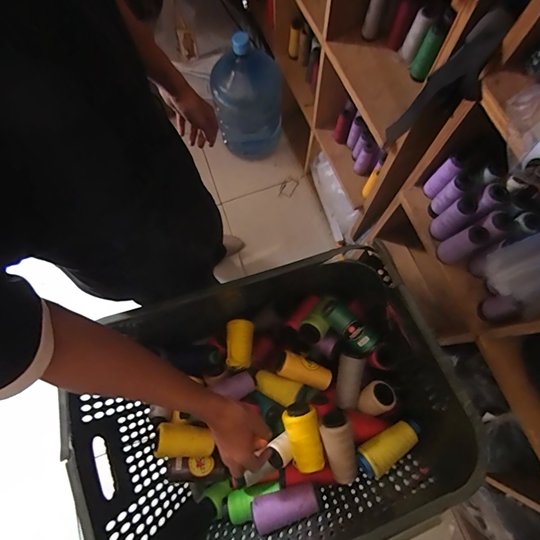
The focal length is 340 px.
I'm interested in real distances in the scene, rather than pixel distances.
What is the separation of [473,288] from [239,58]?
0.990 meters

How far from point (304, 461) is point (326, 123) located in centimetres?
96.6

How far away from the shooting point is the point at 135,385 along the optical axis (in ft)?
1.342

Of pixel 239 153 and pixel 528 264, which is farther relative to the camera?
pixel 239 153

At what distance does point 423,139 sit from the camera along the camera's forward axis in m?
0.612

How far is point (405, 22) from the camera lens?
731mm

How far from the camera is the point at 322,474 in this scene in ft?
1.923

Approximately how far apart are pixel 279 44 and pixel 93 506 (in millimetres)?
1331

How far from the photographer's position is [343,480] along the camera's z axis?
559 mm

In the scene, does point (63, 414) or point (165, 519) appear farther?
point (165, 519)

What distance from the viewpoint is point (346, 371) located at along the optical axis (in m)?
0.629

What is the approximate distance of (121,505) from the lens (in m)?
0.513

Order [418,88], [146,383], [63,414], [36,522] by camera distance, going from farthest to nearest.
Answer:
[36,522], [418,88], [63,414], [146,383]

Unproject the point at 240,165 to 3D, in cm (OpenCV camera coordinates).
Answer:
(-13.1, -46.9, 150.3)

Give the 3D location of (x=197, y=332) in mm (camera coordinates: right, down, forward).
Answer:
(-151, 130, 696)

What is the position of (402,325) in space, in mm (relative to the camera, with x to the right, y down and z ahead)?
(211, 88, 534)

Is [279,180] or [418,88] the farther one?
[279,180]

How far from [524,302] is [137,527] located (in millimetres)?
700

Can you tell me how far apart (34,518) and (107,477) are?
101.9 cm

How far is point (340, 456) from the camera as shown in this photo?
0.552 m

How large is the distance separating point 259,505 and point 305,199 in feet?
3.697

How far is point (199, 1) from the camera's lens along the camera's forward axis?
4.051ft

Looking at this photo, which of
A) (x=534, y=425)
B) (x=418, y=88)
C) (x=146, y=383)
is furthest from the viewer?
(x=418, y=88)
